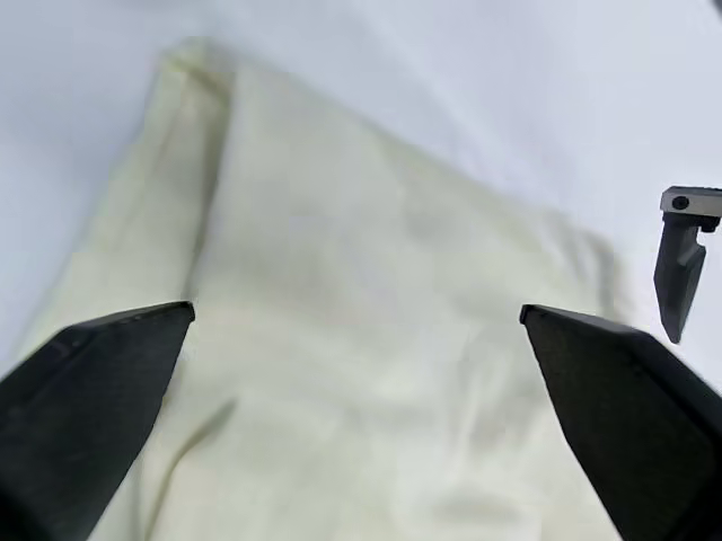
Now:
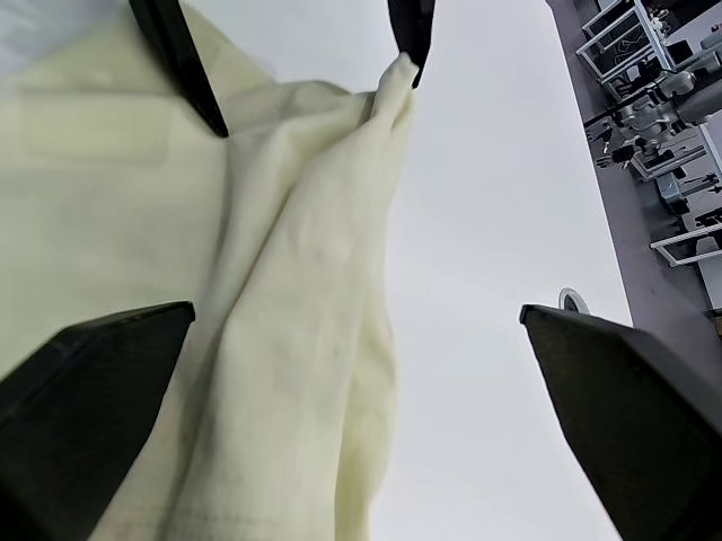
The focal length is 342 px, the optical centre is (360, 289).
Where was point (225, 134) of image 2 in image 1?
moved
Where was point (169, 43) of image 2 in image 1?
moved
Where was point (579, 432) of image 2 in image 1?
on the gripper
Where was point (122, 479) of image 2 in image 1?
on the gripper
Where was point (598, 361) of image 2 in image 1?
on the gripper
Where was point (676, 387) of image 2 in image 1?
on the gripper
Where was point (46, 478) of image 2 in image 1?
on the gripper
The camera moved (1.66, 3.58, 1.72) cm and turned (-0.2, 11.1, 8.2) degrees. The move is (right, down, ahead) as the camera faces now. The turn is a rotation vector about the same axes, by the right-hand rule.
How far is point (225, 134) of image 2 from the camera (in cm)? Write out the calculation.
Same point in image 1: it moved, so can't triangulate
Depth by eye ≈ 14.6 cm
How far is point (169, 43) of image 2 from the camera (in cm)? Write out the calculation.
Same point in image 1: it moved, so can't triangulate
Depth by eye ≈ 12.1 cm
